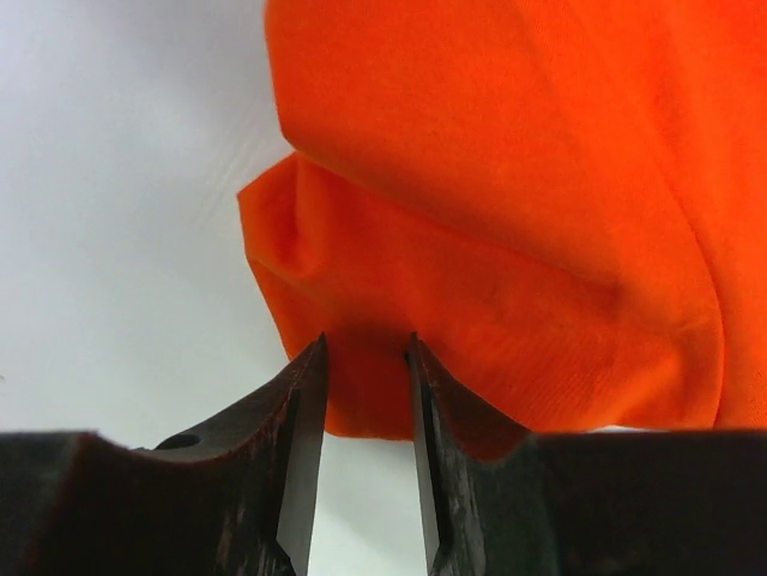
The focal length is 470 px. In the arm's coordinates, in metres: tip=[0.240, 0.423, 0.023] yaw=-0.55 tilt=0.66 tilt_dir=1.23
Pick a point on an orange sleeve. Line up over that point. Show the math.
Orange sleeve: at (523, 183)
Spot straight below the gripper: (367, 352)
Gap right in the picture ≈ 0.044 m
Gap up in the picture ≈ 0.052 m
Picture right, in the arm's axes = (cos(yaw), sin(yaw)) = (cos(-0.55), sin(-0.55)) = (0.853, -0.523)
Picture up, in the arm's axes = (-sin(yaw), cos(yaw)) = (0.523, 0.853)
Move = gap right * picture right + gap up * picture up = 0.044 * (0.853, -0.523) + 0.052 * (0.523, 0.853) = (0.065, 0.021) m
New position = tip + move = (0.240, 0.423) + (0.065, 0.021) = (0.305, 0.444) m
Distance to move = sqrt(0.065^2 + 0.021^2) = 0.068 m
Lined up before the move (within 0.02 m)? 0.068 >= 0.02, so no
